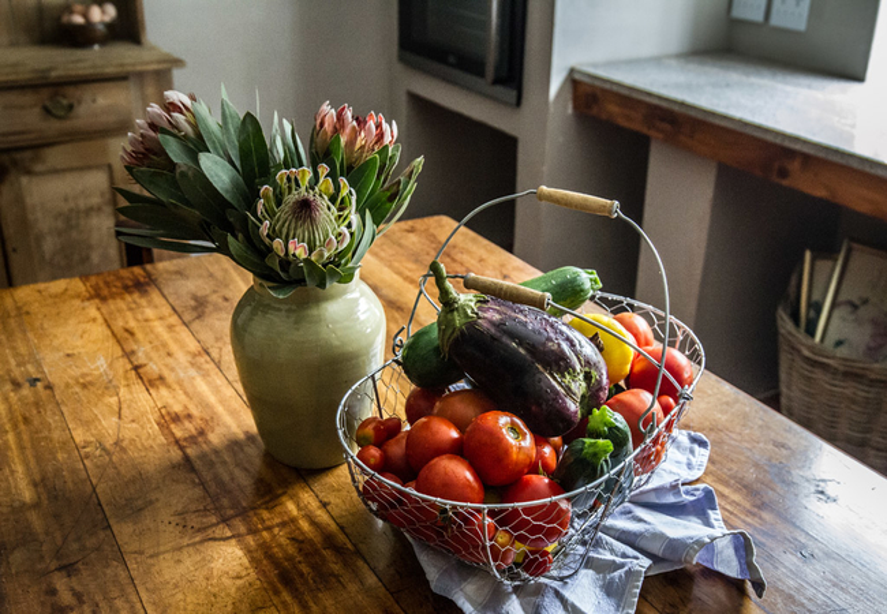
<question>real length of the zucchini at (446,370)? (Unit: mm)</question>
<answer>Roughly 232 mm.</answer>
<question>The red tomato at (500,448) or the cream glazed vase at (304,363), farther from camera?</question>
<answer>The cream glazed vase is further away.</answer>
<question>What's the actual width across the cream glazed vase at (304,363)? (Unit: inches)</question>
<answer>Close to 6.3 in.</answer>
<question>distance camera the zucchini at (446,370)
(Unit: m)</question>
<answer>Somewhere near 1.282 m.</answer>
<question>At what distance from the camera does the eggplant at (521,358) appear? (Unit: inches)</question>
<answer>Roughly 47.5 in from the viewpoint.</answer>
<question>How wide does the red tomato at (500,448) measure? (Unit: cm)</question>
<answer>Probably around 7.0 cm.</answer>
